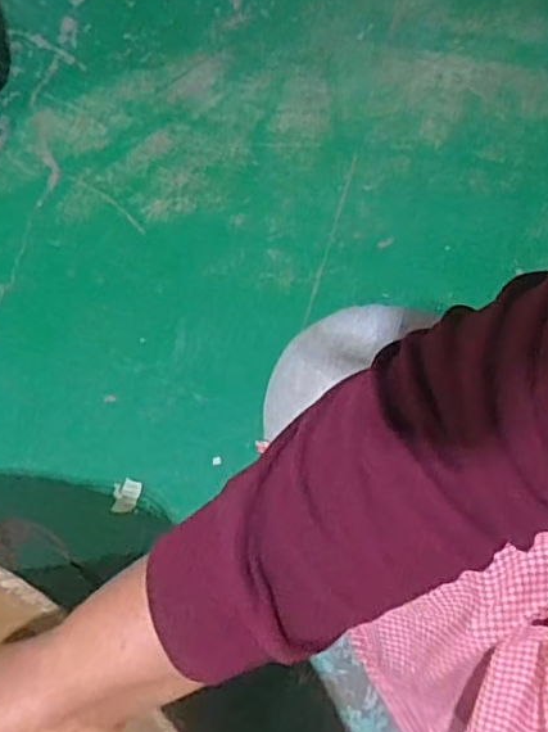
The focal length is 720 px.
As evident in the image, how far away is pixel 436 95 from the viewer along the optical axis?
97.3 centimetres

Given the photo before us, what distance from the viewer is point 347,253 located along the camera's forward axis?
0.90m

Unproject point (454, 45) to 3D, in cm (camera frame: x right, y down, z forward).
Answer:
(27.2, -48.4, 101.7)

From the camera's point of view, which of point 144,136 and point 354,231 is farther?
point 144,136

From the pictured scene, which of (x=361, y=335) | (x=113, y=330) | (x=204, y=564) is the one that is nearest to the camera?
(x=204, y=564)

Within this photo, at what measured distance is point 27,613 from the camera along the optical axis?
1.501 feet

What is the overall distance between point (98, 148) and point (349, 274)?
409 millimetres

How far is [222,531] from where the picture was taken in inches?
12.89

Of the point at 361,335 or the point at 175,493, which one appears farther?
the point at 175,493

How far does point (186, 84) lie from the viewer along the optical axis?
1038mm

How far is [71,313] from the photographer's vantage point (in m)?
0.91

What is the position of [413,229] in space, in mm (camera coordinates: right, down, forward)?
(182, -179, 904)

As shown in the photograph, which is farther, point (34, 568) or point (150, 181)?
point (150, 181)

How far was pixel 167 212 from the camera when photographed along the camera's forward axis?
95.8 cm

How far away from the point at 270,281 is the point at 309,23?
1.488 feet

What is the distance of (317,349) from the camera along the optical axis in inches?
15.30

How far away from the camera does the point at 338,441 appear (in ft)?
1.02

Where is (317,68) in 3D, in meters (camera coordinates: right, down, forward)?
(0.065, -0.446, 1.027)

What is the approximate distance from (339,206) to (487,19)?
1.344 feet

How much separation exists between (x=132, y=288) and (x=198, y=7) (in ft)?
1.71

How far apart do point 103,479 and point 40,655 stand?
50.7cm

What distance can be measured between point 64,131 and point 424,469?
0.89m

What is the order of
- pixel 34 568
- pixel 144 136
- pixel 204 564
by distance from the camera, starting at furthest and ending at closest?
pixel 144 136 → pixel 34 568 → pixel 204 564
